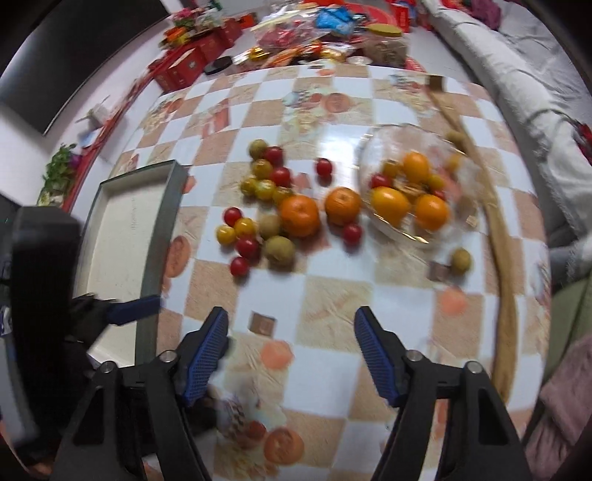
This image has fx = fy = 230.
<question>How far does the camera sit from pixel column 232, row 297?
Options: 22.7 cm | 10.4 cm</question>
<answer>22.7 cm</answer>
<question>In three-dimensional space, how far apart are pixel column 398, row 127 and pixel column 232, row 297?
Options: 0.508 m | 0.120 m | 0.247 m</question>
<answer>0.247 m</answer>
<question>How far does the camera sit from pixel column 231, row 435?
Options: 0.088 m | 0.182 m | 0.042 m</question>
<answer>0.182 m</answer>
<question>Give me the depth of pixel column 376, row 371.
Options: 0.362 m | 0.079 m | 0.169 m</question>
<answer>0.079 m</answer>
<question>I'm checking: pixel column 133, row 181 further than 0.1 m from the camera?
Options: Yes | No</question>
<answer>Yes</answer>
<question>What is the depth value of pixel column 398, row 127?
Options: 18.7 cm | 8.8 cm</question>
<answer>18.7 cm</answer>
